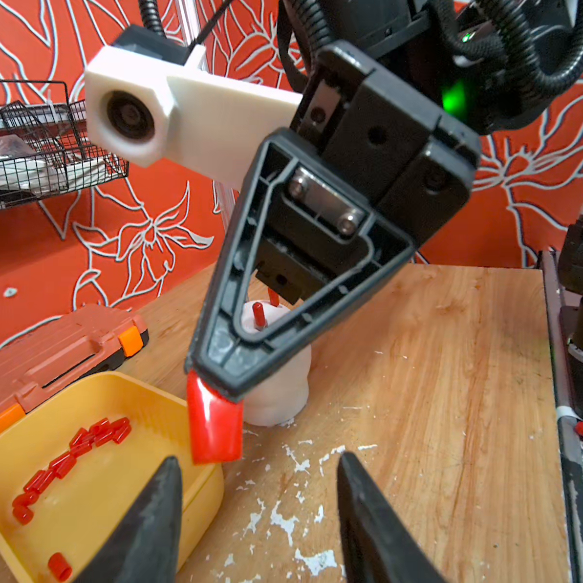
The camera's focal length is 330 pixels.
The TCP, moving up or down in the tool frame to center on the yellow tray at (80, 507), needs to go 10 in down.
